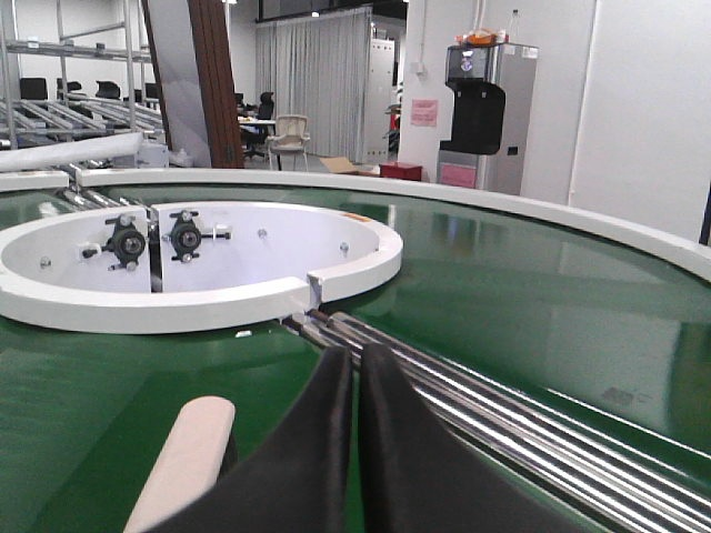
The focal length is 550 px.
(1) The spot at pixel (657, 375) and the broom at (182, 455): which of them is farther from the lens?
Solution: spot at pixel (657, 375)
(2) Estimate the distance between the camera and the spot at pixel (682, 356). Give it in millimeters. Just the number.
Solution: 615
(3) Compute the depth of the spot at pixel (274, 335) in camera coordinates. Give it in millimeters. Just the number.
Solution: 618
(4) Work out how far the spot at pixel (277, 516) is from the camera's viewpoint. Give it in millimeters. Just the number.
Solution: 62
(5) Is the distance from the camera to the spot at pixel (340, 459) smaller than the distance from the camera to the spot at pixel (413, 494)?
Solution: no
